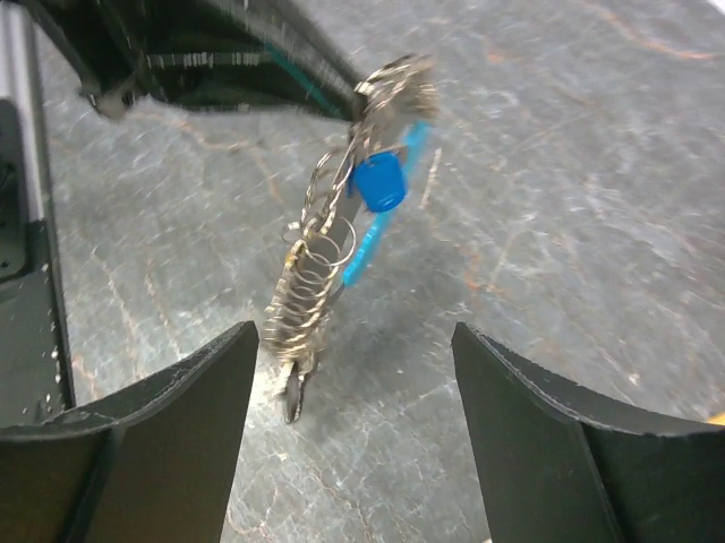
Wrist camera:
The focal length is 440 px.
The distance from the camera to the spot at (x=263, y=241) comes out to thirty-six centimetres.
The distance from the camera to the spot at (x=49, y=110) comes out to forty-two centimetres.
The distance from the camera to the spot at (x=310, y=265) comes out to nineteen centimetres.
The distance from the camera to the spot at (x=570, y=347) comes out to thirty-two centimetres.
The distance from the camera to the spot at (x=531, y=24) comes out to forty-seven centimetres.
